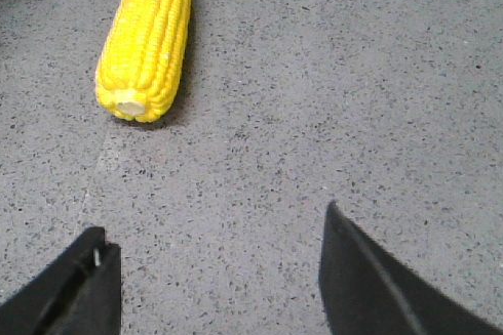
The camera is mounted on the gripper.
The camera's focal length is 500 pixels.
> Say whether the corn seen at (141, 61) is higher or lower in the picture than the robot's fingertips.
higher
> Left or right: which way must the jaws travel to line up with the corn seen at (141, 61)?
left
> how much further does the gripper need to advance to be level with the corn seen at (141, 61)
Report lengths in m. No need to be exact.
0.19 metres
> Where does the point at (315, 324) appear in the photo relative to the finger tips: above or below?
below
